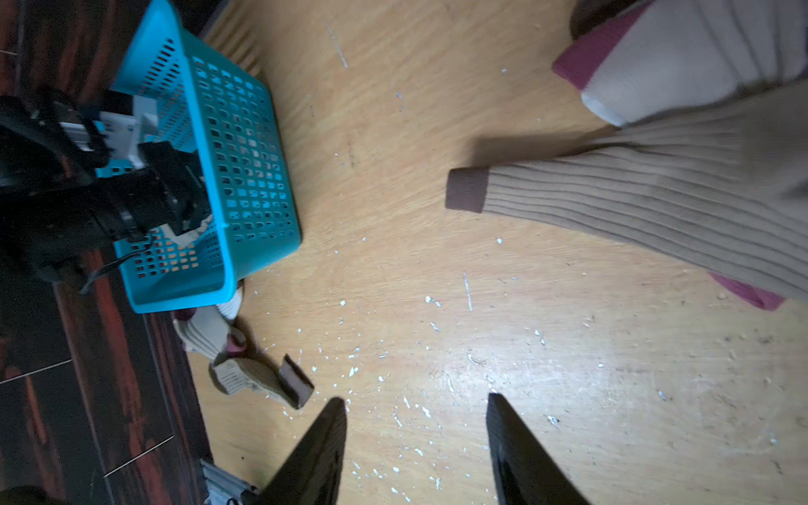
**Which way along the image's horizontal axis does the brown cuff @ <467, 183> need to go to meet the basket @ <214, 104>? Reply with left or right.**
left

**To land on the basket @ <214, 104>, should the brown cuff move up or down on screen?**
up

